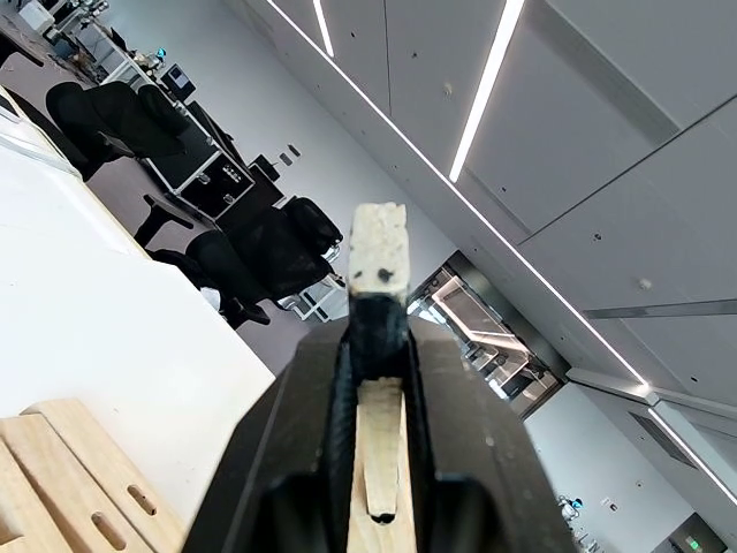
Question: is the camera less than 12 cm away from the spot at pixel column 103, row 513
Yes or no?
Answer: no

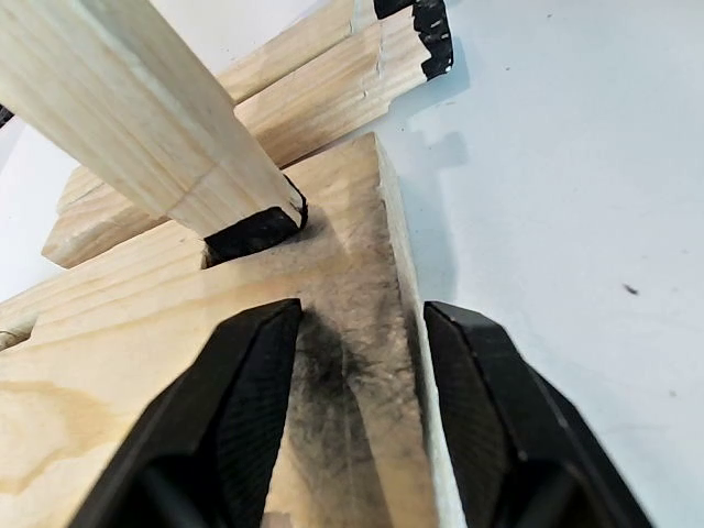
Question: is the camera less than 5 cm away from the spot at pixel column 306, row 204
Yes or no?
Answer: no

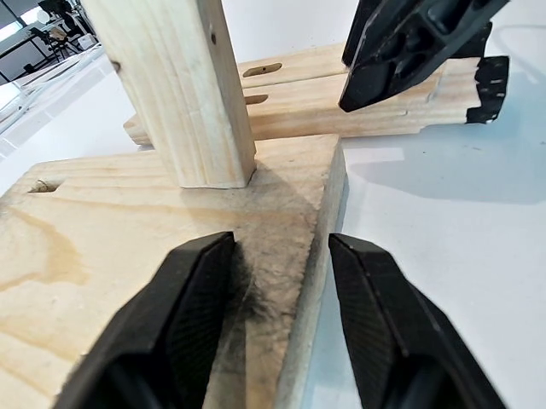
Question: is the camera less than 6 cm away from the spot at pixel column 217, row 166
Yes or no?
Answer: no

